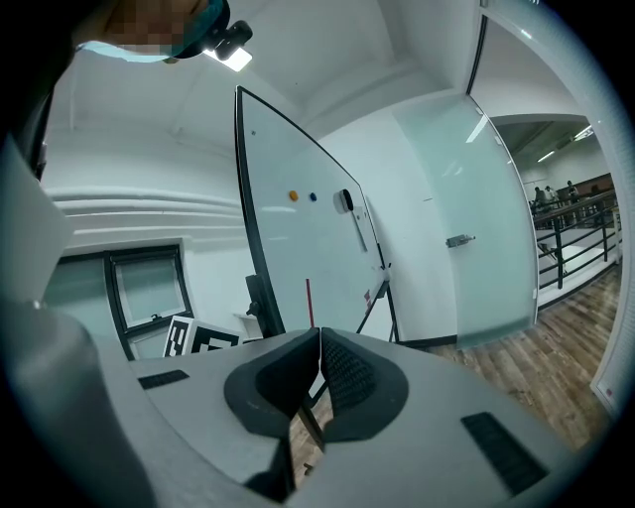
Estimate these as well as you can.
**Let me check the distance from the surface at <224, 195> to the surface at <240, 322>.
[1] 3.5 ft [2] 6.0 ft**
2

**Say the depth of the surface at <370, 156>.
[1] 4.2 ft [2] 9.2 ft [3] 1.9 ft [4] 0.9 ft**
1

**which one is more distant the surface at <224, 195> or the surface at <451, 178>
[1] the surface at <224, 195> [2] the surface at <451, 178>**
1

**Estimate how far from the lens the surface at <390, 269> is.
[1] 8.7 ft [2] 2.2 ft [3] 4.3 ft [4] 17.4 ft**
3

**Kindly provide the distance between the surface at <249, 224> and the surface at <390, 269>.
[1] 3.1 ft [2] 4.4 ft [3] 9.0 ft [4] 6.3 ft**
2

